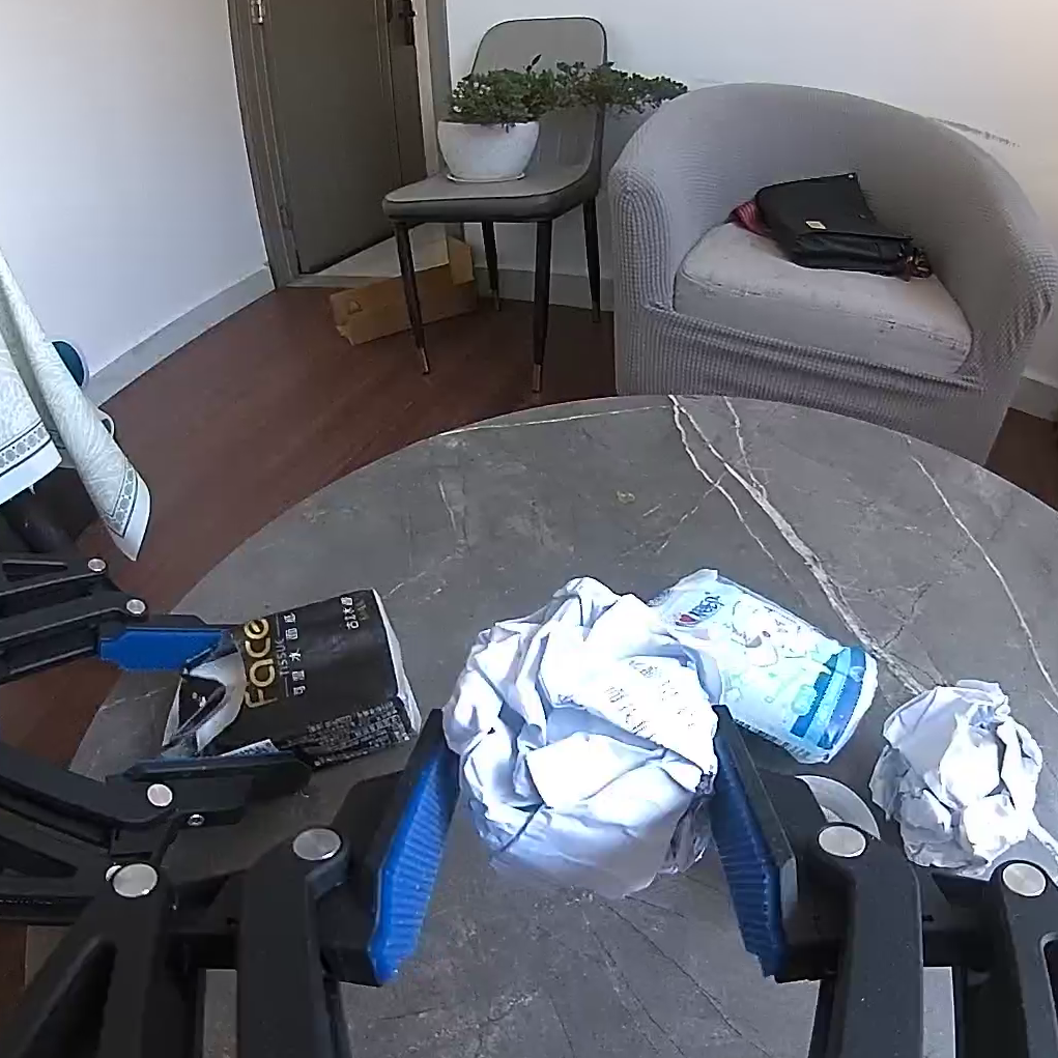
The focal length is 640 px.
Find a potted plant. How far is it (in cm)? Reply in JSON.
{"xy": [492, 122], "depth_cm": 103.4}
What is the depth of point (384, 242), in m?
2.32
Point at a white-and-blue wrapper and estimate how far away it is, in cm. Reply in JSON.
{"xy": [772, 666], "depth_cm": 17.0}
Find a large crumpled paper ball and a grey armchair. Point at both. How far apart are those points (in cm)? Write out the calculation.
Large crumpled paper ball: pixel (591, 739), depth ≈ 9.7 cm
Grey armchair: pixel (829, 273), depth ≈ 93.2 cm
Gap in the image plane ≈ 65.4 cm
Depth gap = 93.2 - 9.7 = 83.5 cm
Straight-line distance = sqrt(gap in the image plane^2 + depth gap^2) = sqrt(65.4^2 + 83.5^2) = 106.1 cm
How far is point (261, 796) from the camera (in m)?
0.16
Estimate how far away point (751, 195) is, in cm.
113.6
